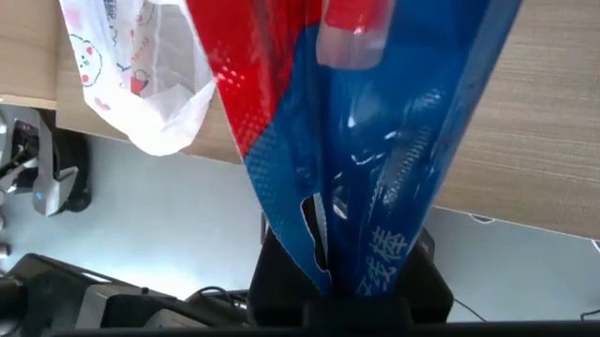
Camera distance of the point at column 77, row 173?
approx. 1.77 m
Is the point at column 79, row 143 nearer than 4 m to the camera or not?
yes
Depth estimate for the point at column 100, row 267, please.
approx. 1.86 m
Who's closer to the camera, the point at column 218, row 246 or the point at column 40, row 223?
the point at column 218, row 246
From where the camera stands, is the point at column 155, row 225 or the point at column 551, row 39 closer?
the point at column 551, row 39
